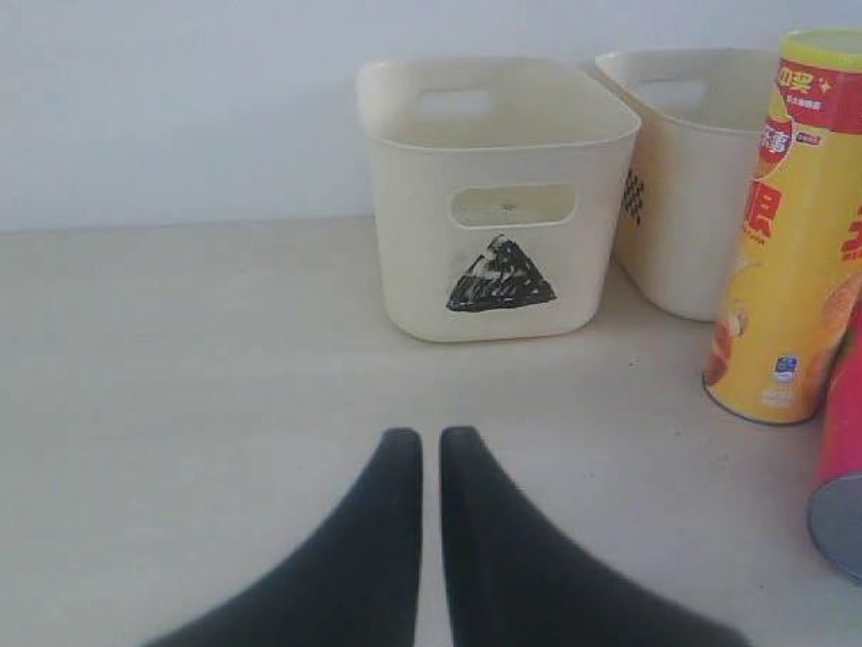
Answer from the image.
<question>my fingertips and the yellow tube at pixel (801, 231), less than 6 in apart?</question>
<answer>No.</answer>
